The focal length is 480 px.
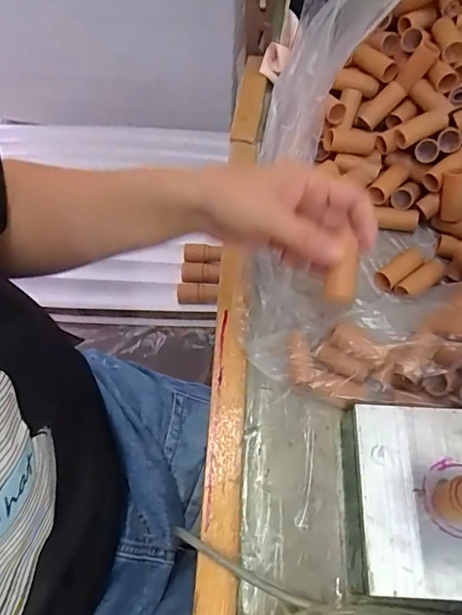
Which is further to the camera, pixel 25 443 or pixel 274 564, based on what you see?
pixel 274 564

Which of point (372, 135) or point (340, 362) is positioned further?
point (372, 135)

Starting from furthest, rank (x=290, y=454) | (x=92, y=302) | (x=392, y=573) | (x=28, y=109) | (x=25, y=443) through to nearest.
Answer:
(x=28, y=109)
(x=92, y=302)
(x=290, y=454)
(x=392, y=573)
(x=25, y=443)

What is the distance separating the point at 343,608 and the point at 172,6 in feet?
2.429

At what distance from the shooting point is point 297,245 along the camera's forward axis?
0.318 metres

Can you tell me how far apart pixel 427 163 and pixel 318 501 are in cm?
32.2

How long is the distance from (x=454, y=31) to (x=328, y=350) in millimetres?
331

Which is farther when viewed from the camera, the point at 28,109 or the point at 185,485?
the point at 28,109

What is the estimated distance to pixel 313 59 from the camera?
0.409 m

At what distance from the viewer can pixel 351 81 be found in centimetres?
48.9

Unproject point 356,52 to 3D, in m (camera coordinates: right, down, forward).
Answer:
(0.129, -0.262, 0.495)

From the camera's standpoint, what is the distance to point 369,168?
1.556 feet

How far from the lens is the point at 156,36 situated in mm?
730

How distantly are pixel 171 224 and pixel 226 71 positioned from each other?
1.591 feet

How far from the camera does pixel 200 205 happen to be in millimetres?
330

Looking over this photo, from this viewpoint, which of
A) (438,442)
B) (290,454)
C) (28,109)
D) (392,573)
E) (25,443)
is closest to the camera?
(25,443)

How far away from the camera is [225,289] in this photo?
1.380 feet

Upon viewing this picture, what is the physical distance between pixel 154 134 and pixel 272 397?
526 millimetres

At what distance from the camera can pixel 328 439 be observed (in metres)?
0.392

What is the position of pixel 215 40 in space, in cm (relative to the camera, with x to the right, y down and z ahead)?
(-2.2, -38.4, 69.4)

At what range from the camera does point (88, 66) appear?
802mm

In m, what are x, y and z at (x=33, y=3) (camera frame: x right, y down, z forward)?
(-0.309, -0.475, 0.754)

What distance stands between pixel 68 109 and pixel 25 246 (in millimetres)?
579
